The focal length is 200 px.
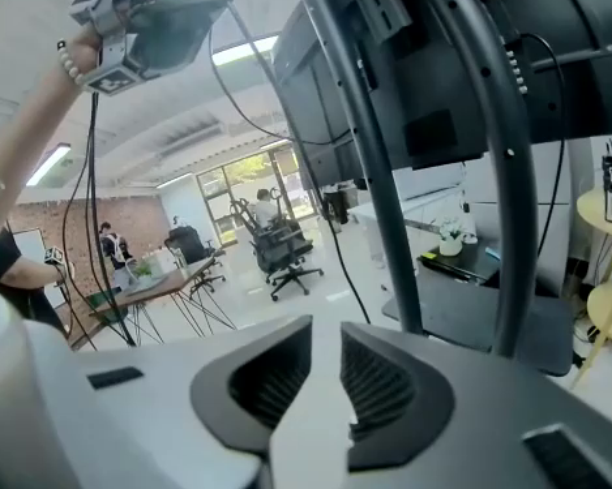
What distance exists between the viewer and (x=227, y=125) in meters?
3.488

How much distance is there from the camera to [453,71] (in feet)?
0.575

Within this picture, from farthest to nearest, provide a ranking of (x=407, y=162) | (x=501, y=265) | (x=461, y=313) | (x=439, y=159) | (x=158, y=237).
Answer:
1. (x=158, y=237)
2. (x=461, y=313)
3. (x=407, y=162)
4. (x=439, y=159)
5. (x=501, y=265)

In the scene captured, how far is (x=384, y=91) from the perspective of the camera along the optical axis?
29.6 centimetres

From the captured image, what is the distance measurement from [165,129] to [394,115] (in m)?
4.100

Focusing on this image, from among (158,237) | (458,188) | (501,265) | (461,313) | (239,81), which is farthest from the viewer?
(158,237)

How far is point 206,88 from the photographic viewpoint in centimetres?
212.3

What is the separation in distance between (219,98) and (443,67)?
323.2cm

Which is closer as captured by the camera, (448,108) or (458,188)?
(448,108)

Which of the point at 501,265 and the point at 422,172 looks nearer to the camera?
the point at 501,265

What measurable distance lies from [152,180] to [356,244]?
203.11 inches

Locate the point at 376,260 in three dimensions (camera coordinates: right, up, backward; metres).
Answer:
(0.775, -0.185, -2.093)

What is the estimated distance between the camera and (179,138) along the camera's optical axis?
319.6 cm

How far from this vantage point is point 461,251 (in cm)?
84.8

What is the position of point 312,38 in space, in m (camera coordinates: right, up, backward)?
(0.000, 0.482, -0.316)

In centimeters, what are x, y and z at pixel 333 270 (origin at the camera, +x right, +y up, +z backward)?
(32.1, -31.4, -232.1)

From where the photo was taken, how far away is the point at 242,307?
2.276 m

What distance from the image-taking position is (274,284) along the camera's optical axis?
2476 millimetres

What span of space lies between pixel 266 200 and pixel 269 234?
0.905 metres

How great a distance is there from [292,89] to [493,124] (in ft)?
2.249

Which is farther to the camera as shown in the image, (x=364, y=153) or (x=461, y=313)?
(x=461, y=313)

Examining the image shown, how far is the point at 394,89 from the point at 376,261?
197.5 centimetres

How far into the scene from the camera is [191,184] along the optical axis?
440.1cm
